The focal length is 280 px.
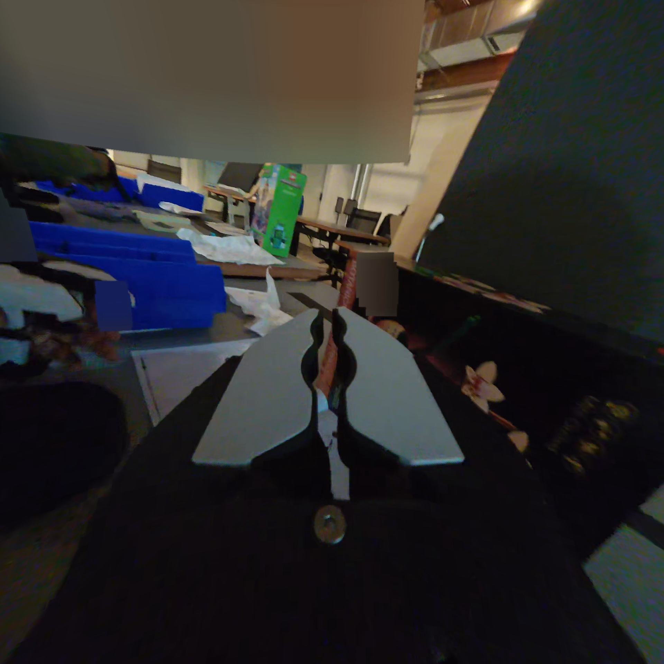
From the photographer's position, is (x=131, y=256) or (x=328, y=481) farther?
(x=131, y=256)

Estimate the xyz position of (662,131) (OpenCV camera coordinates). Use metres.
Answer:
(0.271, -0.164, 0.228)

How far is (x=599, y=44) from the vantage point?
266 millimetres

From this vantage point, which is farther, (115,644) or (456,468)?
(456,468)

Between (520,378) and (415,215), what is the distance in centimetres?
27.2

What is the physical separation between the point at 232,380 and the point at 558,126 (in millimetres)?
389

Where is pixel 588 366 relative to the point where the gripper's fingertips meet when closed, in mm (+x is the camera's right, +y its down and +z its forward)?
(146, 30, 14)

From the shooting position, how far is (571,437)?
0.542 feet

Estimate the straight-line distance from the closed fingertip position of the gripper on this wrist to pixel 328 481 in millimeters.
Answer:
180

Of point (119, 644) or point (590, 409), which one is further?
point (590, 409)

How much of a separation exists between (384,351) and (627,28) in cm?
41.0

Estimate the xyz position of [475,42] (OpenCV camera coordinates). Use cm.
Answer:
(142.7, -287.9, 276.6)

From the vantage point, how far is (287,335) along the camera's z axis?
0.10 metres

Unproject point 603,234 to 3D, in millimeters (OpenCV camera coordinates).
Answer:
(237, -85, 243)

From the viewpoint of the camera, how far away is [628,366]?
146 millimetres

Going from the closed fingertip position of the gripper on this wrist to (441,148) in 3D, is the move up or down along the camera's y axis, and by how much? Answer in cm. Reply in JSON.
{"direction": "up", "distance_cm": 23.1}

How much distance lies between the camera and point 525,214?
0.939 feet

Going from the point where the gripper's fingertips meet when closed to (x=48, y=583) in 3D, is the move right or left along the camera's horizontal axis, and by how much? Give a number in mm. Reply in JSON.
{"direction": "left", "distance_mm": 157}

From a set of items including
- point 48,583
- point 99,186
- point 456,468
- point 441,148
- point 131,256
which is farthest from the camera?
point 99,186

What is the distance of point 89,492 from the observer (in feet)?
0.66

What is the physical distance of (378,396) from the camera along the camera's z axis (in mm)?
79

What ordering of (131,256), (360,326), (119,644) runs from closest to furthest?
(119,644), (360,326), (131,256)

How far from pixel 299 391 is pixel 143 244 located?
1.886 feet

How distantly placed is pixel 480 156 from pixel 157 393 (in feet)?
1.49

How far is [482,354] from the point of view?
199mm

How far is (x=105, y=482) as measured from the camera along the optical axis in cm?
20.9

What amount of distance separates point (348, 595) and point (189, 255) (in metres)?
0.62
